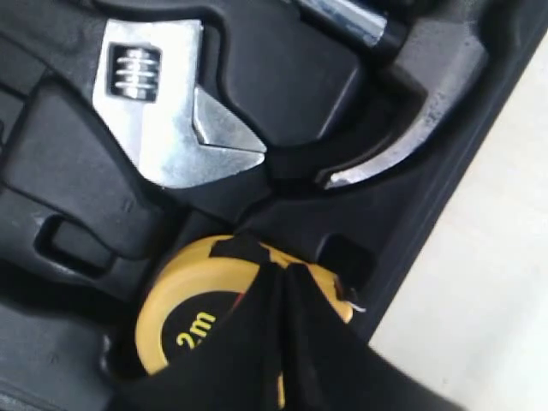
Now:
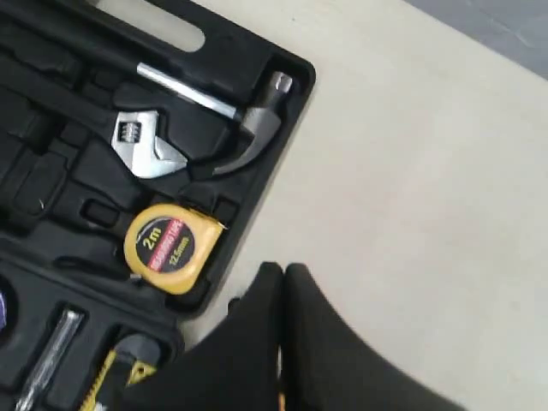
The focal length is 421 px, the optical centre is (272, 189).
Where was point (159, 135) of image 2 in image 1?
[204, 84]
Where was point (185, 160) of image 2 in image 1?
[261, 148]
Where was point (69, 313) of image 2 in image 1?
out of view
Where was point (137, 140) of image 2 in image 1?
[152, 96]
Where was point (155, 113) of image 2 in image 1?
[196, 26]
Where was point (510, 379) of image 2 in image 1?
out of view
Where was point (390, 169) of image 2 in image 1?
out of view
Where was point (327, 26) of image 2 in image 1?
out of view
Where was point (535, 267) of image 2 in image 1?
out of view
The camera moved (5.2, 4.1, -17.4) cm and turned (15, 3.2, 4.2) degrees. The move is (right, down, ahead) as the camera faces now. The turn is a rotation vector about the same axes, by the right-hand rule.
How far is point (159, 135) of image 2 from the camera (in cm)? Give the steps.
Match in image 1: (204, 84)
Lens distortion: small
Corrected for the turn = (204, 84) rotated by (-15, -3.2, -4.2) degrees = (178, 202)
Disparity in y = 202 - 135 = 67 px
Pixels from centre = 202 - 189 = 13 px
Depth = (focal length × move down - pixels from centre × move ahead) / disparity = (421 × 4.1 - 13 × (-17.4)) / 67 = (1726.1 - (-226.2)) / 67 = 1952.3 / 67 = 29.1 cm
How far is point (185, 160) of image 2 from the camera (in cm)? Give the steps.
Match in image 1: (261, 148)
Lens distortion: small
Corrected for the turn = (261, 148) rotated by (-15, -3.2, -4.2) degrees = (238, 261)
Disparity in y = 261 - 160 = 101 px
Pixels from centre = 261 - 189 = 72 px
Depth = (focal length × move down - pixels from centre × move ahead) / disparity = (421 × 4.1 - 72 × (-17.4)) / 101 = (1726.1 - (-1252.8)) / 101 = 2978.9 / 101 = 29.5 cm
